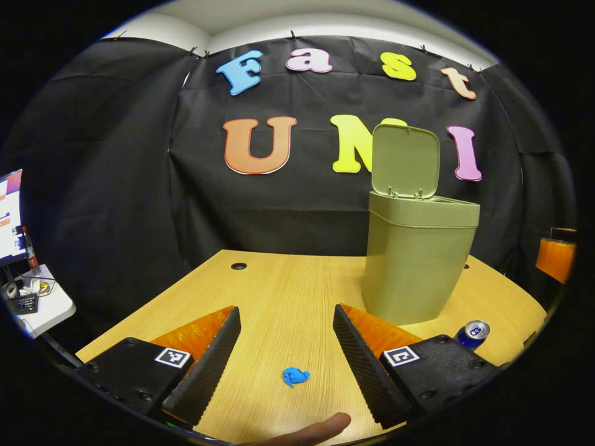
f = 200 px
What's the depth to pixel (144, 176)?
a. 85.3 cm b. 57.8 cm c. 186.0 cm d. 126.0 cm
b
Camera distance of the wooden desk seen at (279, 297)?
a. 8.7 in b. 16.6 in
b
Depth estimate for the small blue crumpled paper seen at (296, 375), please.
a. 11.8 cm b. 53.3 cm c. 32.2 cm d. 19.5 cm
d
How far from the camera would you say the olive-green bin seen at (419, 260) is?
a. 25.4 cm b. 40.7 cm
a
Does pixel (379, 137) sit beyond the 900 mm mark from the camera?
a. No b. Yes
a
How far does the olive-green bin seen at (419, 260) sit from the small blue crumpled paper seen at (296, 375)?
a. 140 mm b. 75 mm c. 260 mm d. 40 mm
c
